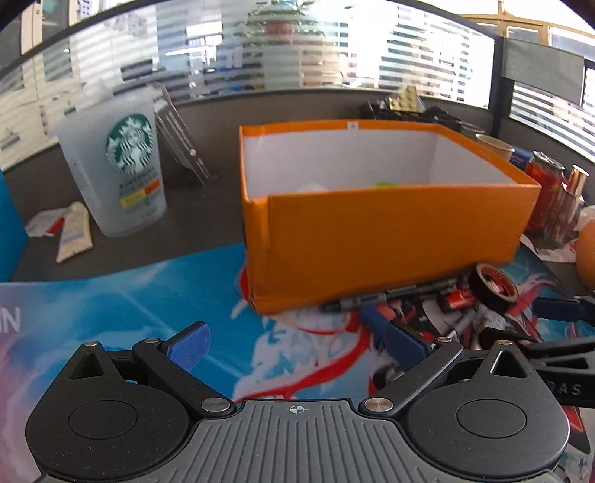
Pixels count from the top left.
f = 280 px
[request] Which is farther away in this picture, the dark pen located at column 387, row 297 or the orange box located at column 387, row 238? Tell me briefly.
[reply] The dark pen lies farther out.
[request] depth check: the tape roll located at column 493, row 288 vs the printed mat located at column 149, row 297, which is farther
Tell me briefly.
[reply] The printed mat is the more distant one.
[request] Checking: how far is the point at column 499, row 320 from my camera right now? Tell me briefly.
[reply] Approximately 0.19 meters.
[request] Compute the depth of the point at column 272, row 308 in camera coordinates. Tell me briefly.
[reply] Close to 0.21 meters.
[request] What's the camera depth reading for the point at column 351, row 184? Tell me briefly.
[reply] 0.38 meters or so.
